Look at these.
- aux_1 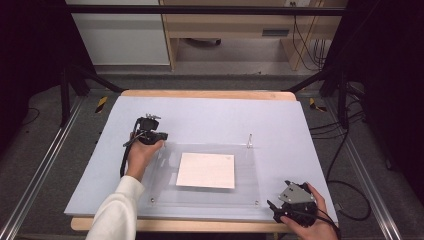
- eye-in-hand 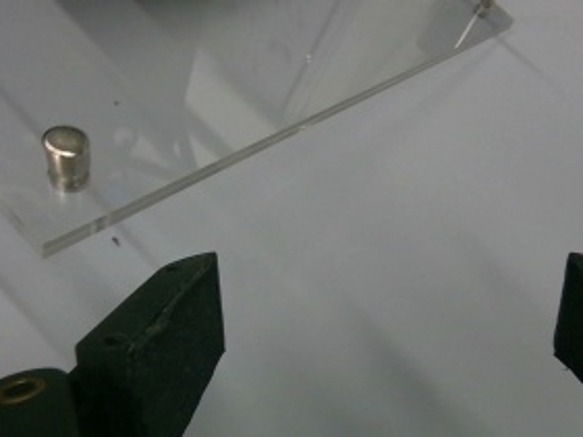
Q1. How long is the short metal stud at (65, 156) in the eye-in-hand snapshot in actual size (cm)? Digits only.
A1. 1.9

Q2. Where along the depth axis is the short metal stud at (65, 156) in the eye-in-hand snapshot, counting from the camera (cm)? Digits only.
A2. 12.7

